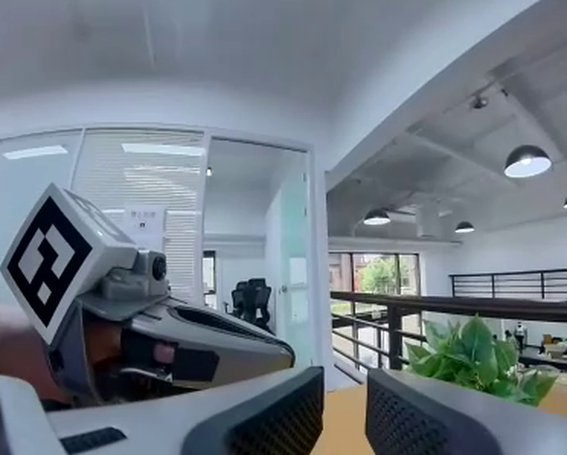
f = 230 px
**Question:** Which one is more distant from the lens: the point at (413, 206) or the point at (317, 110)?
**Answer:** the point at (413, 206)

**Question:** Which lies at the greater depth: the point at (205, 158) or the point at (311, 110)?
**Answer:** the point at (311, 110)

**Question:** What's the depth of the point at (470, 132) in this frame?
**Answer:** 2.98 m

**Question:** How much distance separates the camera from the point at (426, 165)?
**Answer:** 3.95 m

